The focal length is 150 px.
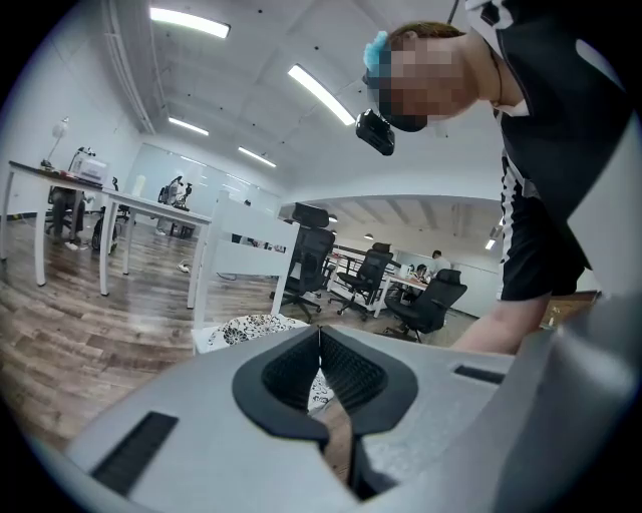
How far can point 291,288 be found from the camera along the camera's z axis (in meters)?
1.442

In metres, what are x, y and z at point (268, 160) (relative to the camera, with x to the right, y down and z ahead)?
(-1.466, -2.678, 3.839)

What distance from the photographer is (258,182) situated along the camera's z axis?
4.878 m

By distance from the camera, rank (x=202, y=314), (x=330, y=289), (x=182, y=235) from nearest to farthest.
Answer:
(x=202, y=314)
(x=330, y=289)
(x=182, y=235)

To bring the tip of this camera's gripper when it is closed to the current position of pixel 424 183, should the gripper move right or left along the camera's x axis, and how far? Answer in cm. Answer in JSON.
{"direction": "right", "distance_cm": 173.5}

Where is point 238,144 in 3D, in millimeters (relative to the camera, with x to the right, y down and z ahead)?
(-2690, -3625, 4031)

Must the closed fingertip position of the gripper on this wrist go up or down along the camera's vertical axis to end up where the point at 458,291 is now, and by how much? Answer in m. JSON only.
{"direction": "down", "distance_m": 0.360}

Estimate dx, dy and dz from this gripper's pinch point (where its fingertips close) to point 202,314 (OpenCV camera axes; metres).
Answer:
(-0.369, 0.134, 0.270)

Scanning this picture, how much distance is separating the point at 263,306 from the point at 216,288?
0.596 meters

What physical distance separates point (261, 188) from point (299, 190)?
1.416 metres

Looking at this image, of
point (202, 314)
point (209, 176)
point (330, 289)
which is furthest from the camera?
point (209, 176)

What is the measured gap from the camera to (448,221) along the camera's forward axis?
470.3cm

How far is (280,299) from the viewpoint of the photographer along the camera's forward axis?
646 millimetres

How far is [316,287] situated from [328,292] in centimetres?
151.5

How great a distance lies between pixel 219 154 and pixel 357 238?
6.140 meters

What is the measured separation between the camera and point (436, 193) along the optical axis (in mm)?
1926

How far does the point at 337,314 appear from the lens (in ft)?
6.291

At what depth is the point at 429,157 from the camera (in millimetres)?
2021

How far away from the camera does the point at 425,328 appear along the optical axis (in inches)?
46.15

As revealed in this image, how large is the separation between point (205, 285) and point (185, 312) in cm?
95.8

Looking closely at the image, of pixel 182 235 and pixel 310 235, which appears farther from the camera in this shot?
pixel 182 235

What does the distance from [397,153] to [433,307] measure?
2823 millimetres

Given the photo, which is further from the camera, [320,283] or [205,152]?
[205,152]

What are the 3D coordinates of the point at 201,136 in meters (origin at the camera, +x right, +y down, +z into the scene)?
(-3.617, -3.589, 3.214)

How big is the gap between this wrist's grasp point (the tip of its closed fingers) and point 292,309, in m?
1.683

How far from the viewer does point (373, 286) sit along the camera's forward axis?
2145mm
